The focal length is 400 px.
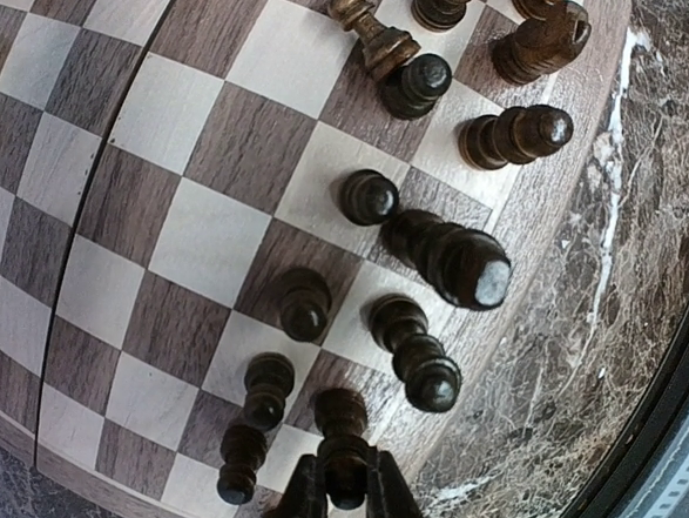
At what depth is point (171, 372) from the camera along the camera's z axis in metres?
0.120

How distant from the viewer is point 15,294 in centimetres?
11.1

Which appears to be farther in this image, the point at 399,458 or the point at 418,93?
the point at 399,458

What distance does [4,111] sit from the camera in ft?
0.326

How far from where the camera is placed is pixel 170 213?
0.111m

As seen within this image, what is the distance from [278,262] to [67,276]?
2.86 inches

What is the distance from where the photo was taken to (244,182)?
111 millimetres

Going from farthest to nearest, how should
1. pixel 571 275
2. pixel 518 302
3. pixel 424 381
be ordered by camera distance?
1. pixel 571 275
2. pixel 518 302
3. pixel 424 381

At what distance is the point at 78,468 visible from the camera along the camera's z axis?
0.125 metres

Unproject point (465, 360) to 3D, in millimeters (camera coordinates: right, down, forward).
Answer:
(40, 33, 127)

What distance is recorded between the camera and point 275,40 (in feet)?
0.343

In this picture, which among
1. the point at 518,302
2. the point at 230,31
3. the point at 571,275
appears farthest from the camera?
the point at 571,275

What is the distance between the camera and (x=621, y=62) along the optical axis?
0.448 ft

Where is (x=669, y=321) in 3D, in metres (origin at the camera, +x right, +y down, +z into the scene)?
(0.170, 0.033, 0.161)

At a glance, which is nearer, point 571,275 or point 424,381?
point 424,381

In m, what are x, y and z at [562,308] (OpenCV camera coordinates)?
(0.093, 0.021, 0.154)

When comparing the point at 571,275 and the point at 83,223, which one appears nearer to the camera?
the point at 83,223

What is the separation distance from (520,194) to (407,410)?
8.0 cm

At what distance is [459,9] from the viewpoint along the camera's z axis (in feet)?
0.321

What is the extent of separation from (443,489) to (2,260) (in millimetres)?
209

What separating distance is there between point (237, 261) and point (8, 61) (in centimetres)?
11.5

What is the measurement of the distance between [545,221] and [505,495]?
0.142 metres

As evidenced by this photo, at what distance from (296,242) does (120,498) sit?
0.429 feet
